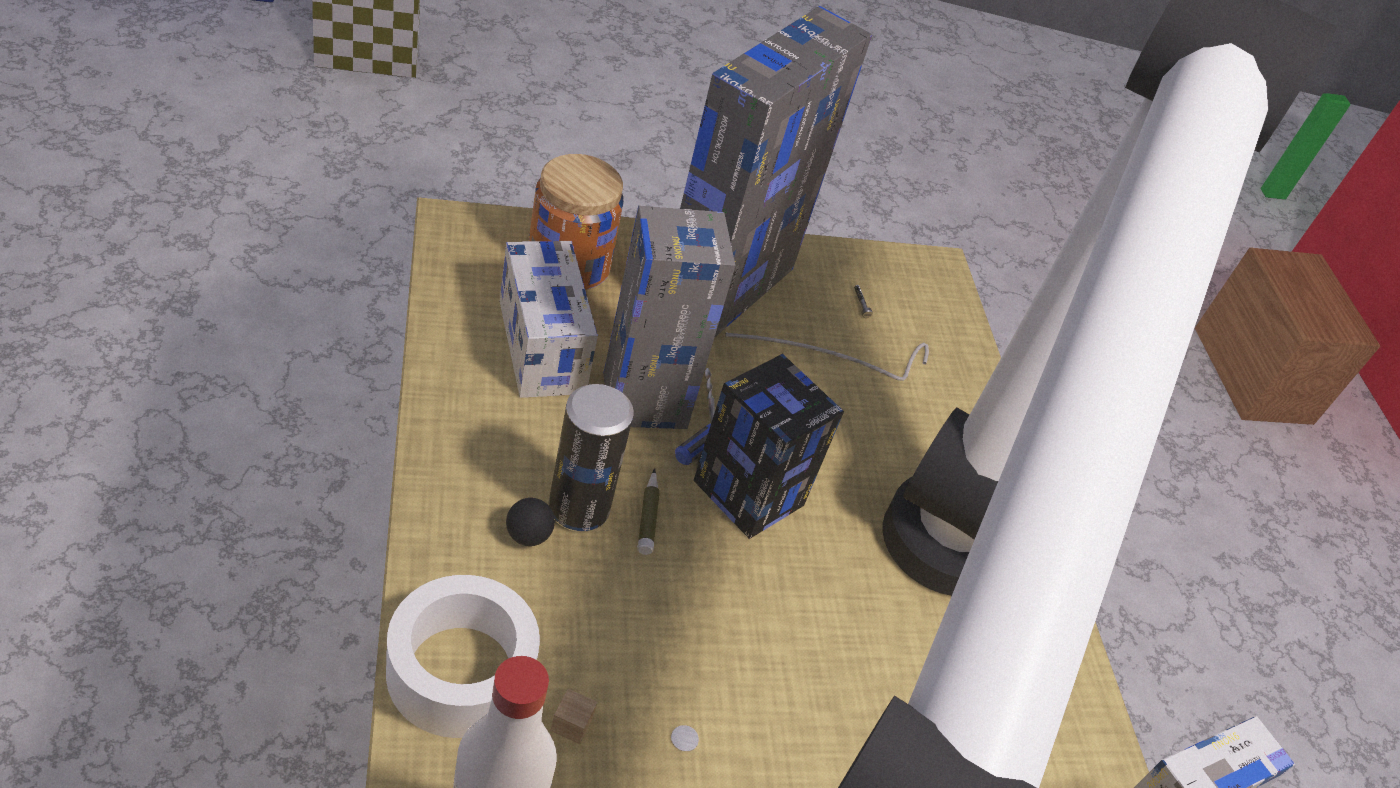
The photo places point column 687, row 343 at a depth of 1067 mm.
Comparing how far the jar seen at column 580, row 211 and the can seen at column 589, row 456 are from the camera, the nearer is the can.
A straight line from point column 767, row 447 to the can seen at column 589, row 456 would be 145 mm long.
